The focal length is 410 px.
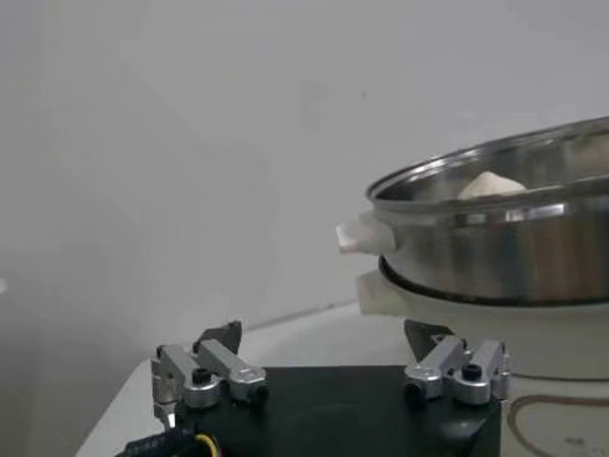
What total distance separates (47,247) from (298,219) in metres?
0.41

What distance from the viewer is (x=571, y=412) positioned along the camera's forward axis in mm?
264

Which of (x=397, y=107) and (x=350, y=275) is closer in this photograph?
(x=397, y=107)

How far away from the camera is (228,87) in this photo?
613 millimetres

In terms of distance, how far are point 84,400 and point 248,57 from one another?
2.112 ft

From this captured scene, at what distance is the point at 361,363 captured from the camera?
511 millimetres

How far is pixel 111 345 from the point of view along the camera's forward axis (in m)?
0.69

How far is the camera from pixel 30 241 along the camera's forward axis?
64.7 centimetres

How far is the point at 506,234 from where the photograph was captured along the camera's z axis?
9.63 inches

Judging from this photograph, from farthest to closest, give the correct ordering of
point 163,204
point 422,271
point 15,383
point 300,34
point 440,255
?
point 15,383, point 163,204, point 300,34, point 422,271, point 440,255

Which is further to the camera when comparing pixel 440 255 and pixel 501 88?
pixel 501 88

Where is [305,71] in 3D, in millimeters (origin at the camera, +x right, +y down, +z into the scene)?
(2, -235, 614)

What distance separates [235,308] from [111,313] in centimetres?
20.8

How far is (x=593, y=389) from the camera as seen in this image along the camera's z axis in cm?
25.7

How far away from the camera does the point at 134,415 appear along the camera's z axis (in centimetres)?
53.6

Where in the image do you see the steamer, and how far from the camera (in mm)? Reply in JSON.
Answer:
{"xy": [548, 235], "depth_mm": 234}

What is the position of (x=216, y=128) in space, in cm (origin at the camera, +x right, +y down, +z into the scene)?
(-13.5, -15.3, 62.5)

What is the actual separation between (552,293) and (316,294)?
0.47 m
